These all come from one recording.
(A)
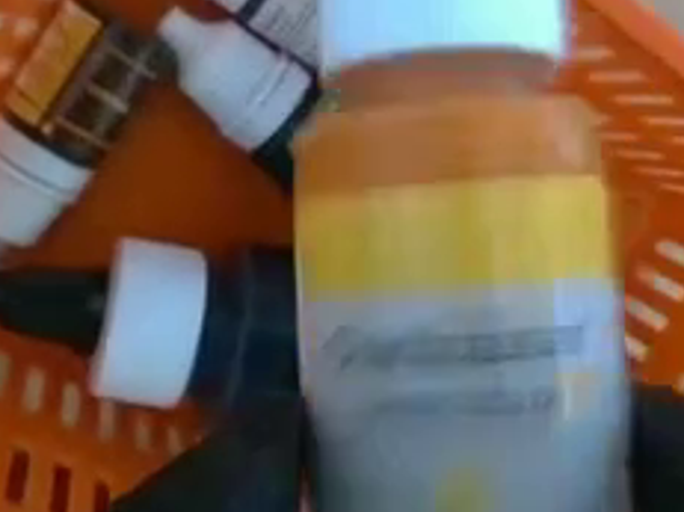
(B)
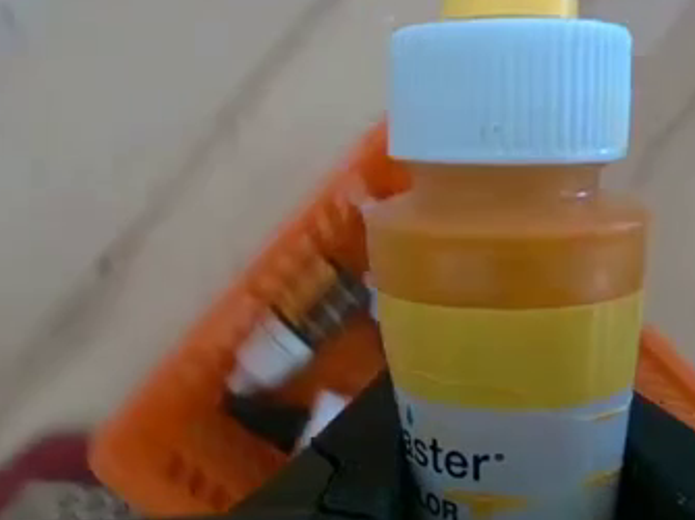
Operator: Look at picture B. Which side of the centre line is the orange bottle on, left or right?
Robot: Right
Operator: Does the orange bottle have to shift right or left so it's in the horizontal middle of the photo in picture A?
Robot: Left
